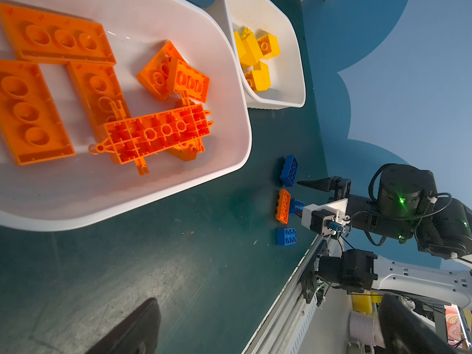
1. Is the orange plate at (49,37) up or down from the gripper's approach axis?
In the gripper's own frame, the vertical direction toward the orange plate at (49,37) is up.
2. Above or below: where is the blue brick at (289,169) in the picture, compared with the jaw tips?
The blue brick at (289,169) appears above the jaw tips in the picture.
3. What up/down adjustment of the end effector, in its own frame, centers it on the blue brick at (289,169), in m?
For the arm to point straight at the blue brick at (289,169), its up/down shift in the gripper's own frame is 0.11 m down.
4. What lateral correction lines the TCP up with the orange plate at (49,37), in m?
0.16 m left.
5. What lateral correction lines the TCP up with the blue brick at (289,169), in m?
0.05 m right.
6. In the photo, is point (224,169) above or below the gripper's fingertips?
Point (224,169) appears above the gripper's fingertips in the photo.
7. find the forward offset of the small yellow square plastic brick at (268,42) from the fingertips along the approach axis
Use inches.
Roughly 17 in ahead of the tips.
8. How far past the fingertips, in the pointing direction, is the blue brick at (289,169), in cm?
Estimated 38 cm.
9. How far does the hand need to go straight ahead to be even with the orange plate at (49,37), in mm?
132 mm along the approach axis.
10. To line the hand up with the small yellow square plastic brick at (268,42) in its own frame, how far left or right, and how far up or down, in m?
Move the gripper 0.01 m right and 0.12 m up.
